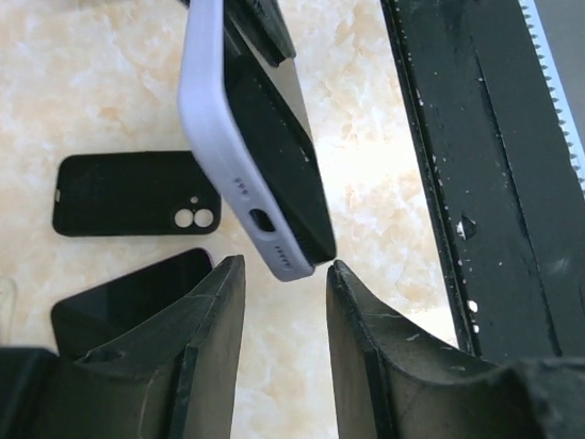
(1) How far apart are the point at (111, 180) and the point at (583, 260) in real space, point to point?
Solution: approx 16 in
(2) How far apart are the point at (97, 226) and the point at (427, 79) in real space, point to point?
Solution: approx 13 in
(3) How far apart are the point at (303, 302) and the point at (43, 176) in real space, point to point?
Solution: approx 11 in
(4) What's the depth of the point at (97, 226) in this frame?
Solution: About 16 in from the camera.
